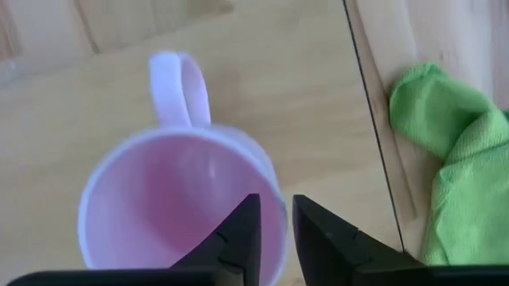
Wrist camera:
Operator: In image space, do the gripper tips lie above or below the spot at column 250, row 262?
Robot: In the photo, the gripper tips are above the spot at column 250, row 262.
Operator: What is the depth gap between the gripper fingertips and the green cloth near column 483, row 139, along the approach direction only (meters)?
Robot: Measured along the approach axis, the fingertips are short of the green cloth near column 483, row 139 by 0.11 meters.
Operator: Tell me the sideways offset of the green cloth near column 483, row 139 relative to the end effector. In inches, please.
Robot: To line the gripper up with the green cloth near column 483, row 139, it needs to move 6 inches right.
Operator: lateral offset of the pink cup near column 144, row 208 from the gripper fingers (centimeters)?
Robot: Seen from the wrist camera, the pink cup near column 144, row 208 is offset from the fingertips by 6 centimeters left.
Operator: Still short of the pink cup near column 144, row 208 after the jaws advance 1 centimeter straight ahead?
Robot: yes
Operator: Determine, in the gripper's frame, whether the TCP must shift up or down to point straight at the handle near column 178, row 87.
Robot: To aim directly at the handle near column 178, row 87, the end effector must shift, in its own frame, up.
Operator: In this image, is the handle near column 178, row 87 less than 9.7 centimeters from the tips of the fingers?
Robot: yes
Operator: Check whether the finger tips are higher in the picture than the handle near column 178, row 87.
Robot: No.
